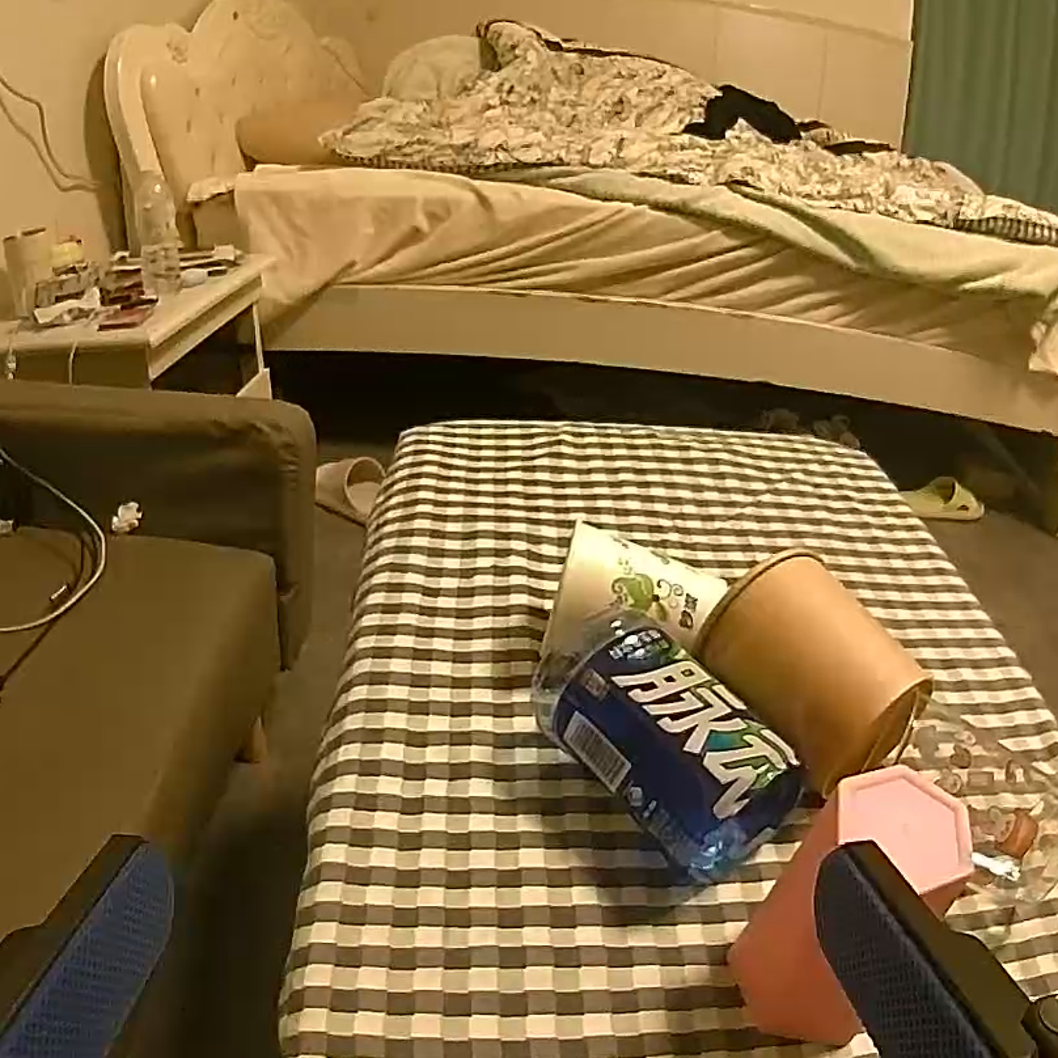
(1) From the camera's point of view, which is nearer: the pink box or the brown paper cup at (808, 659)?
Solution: The pink box, it seems.
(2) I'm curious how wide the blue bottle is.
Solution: Just about 2.3 inches.
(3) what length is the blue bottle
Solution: It's 4.4 inches long.
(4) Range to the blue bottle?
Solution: Roughly 11.9 inches.
